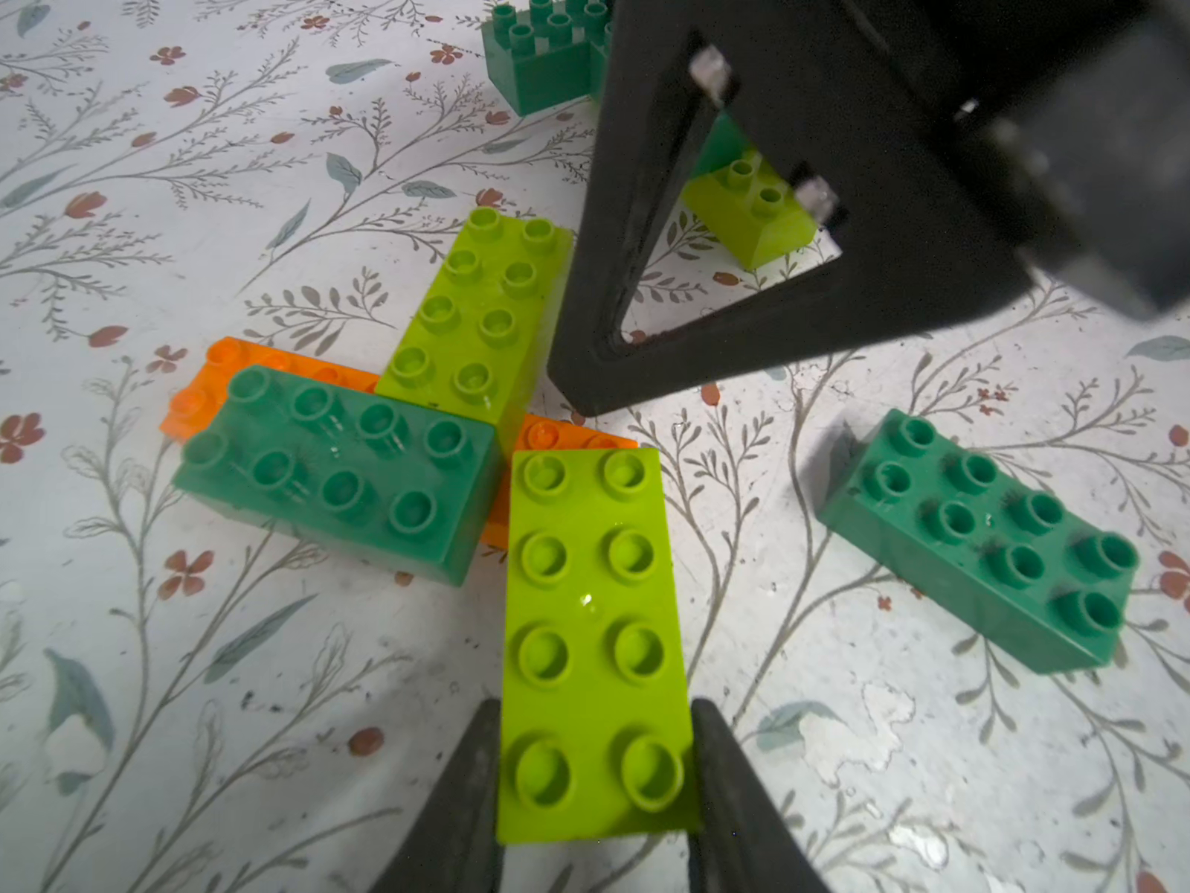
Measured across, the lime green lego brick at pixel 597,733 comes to 2.9 centimetres.
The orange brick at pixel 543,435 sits 12.9 centimetres from the camera.
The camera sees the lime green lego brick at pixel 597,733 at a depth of 7.9 centimetres.
